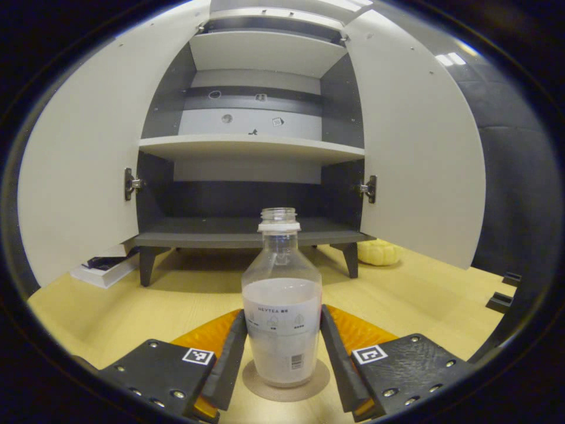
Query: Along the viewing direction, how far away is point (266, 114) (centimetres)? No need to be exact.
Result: Around 55 centimetres
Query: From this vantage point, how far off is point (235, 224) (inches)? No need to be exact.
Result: Around 18 inches
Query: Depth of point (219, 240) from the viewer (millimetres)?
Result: Around 306 millimetres
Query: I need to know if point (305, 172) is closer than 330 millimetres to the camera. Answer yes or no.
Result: No
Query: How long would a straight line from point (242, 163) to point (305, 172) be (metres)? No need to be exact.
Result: Around 0.20 metres
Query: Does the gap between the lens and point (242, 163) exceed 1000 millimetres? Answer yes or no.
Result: No
